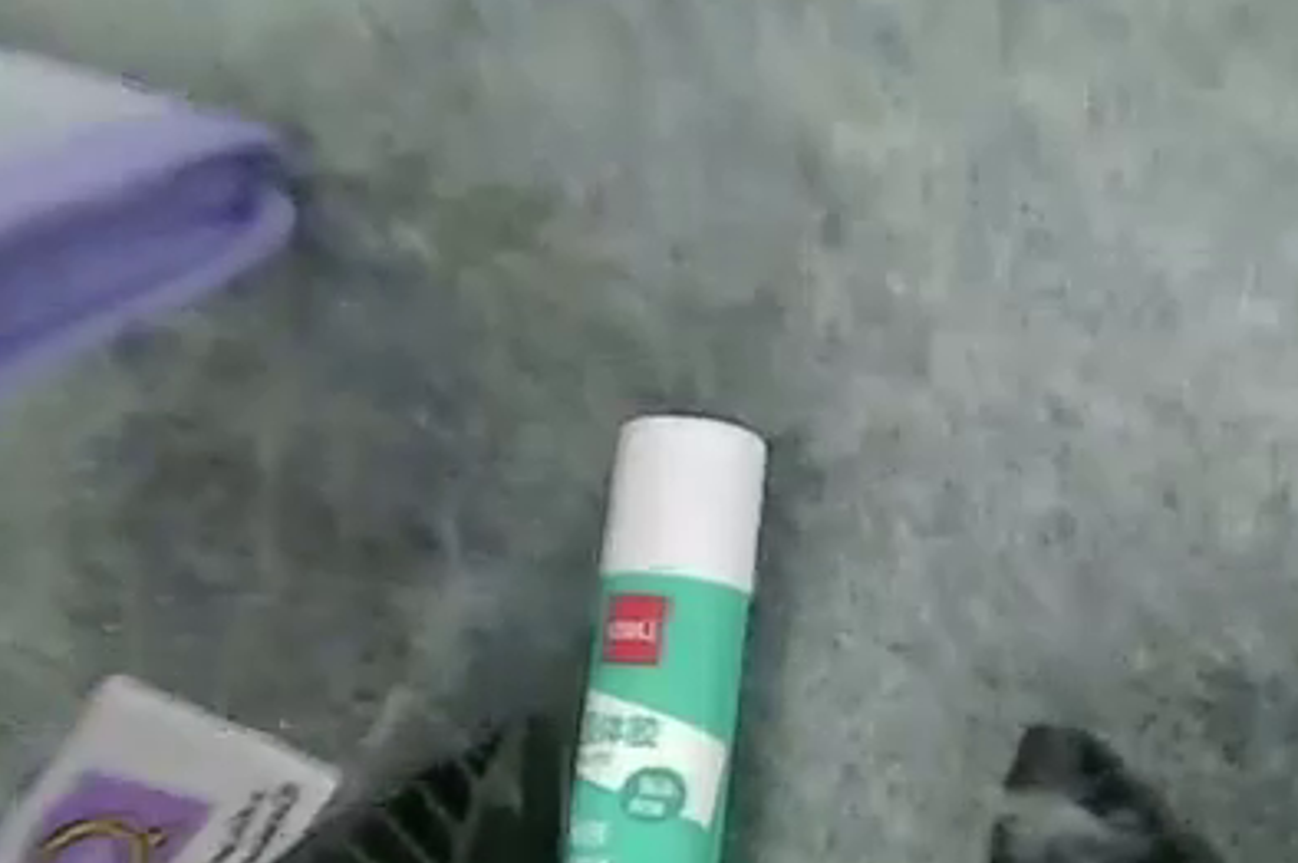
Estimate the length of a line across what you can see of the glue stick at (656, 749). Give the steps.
True span ≈ 1.9 cm
Edge pixels: (578, 740), (732, 759)
Apparent span = √((732 − 578)² + (759 − 740)²) = 155 px
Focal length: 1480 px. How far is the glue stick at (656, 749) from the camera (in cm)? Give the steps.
Depth = focal length × true span / apparent span = 1480 × 1.9 / 155 = 18.1 cm
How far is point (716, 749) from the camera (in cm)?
18.3
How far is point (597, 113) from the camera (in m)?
0.23
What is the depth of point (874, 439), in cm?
20.3
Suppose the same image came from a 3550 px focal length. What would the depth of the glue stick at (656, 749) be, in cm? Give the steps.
Depth = focal length × true span / apparent span = 3550 × 1.9 / 155 = 43.5 cm
